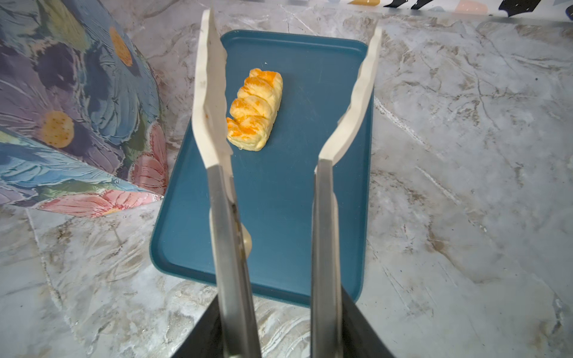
1. How far away from the fingertips is the dark-blue tray at [279, 223]? Round it.
about 17 centimetres
